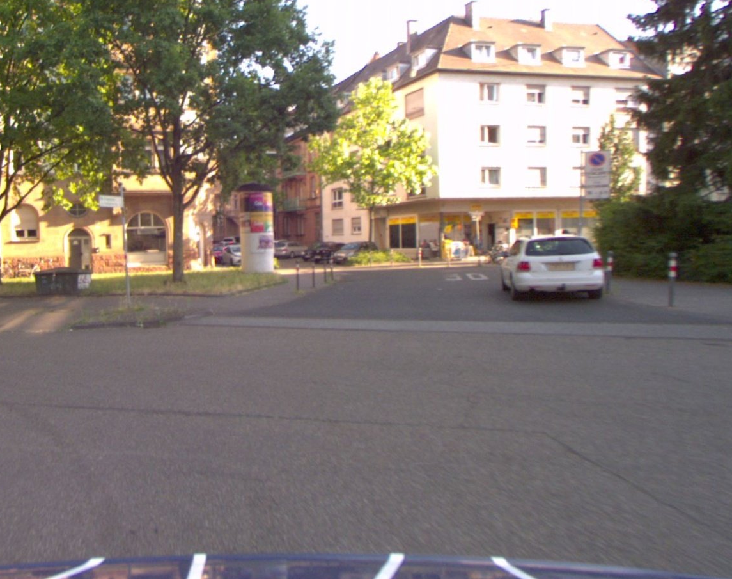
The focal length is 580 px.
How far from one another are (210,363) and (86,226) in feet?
84.3

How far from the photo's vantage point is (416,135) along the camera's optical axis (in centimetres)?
3754

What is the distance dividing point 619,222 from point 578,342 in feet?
40.4

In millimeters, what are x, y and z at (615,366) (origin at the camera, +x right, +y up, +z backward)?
(2815, -913, -8314)

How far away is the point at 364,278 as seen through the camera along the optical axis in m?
23.6

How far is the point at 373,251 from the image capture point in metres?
38.6

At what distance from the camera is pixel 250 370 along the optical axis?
7.30 metres

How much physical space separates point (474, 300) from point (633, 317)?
328 cm

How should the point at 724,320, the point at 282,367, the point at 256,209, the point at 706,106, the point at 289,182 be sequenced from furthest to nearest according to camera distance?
the point at 289,182
the point at 256,209
the point at 706,106
the point at 724,320
the point at 282,367

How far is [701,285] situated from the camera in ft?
57.4

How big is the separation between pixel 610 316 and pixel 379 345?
4.81 meters

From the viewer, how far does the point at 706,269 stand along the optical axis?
61.3 ft

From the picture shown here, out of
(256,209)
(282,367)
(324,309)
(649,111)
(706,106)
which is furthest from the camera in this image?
(256,209)

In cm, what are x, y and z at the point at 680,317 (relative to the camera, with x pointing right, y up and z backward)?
(507, -43, -1206)

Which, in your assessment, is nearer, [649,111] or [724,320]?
[724,320]

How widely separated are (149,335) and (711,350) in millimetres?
8934

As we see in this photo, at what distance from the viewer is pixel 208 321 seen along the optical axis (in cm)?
1207

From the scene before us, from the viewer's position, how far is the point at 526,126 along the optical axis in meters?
43.2

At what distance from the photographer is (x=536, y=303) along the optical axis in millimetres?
13823

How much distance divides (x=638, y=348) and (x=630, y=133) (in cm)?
3316

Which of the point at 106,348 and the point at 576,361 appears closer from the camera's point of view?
the point at 576,361

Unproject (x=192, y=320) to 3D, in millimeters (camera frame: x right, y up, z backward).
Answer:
(-3805, -703, -12163)
